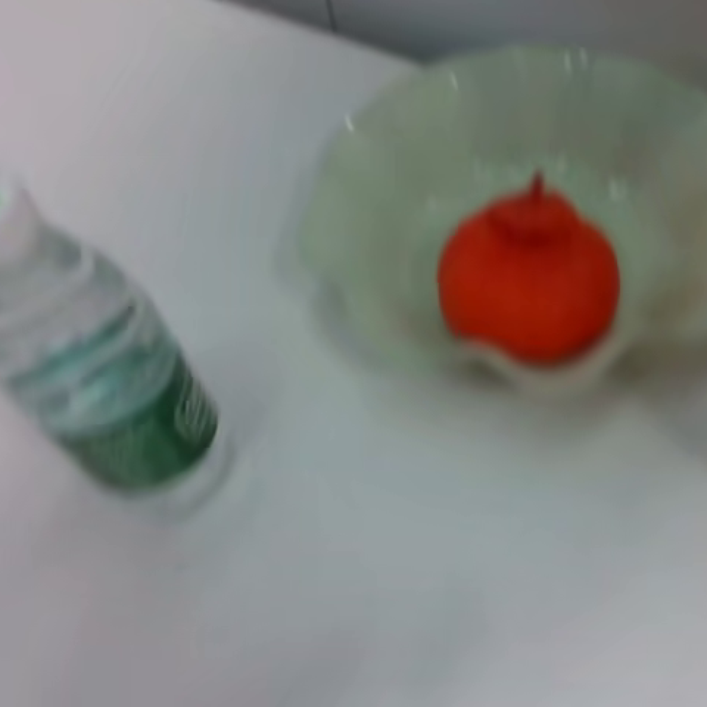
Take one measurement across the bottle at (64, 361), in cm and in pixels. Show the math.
Physical size ≈ 5.6 cm
Edge pixels: (20, 405), (139, 287)
Apparent size = √((139 − 20)² + (405 − 287)²) = 168 px
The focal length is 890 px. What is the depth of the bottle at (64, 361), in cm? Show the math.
Depth = focal length × physical size ÷ apparent size = 890 × 5.6 ÷ 168 = 29.7 cm
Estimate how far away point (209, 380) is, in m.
0.43
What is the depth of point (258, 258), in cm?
47.3
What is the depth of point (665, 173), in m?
0.45
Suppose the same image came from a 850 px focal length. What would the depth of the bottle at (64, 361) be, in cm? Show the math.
Depth = focal length × physical size ÷ apparent size = 850 × 5.6 ÷ 168 = 28.3 cm
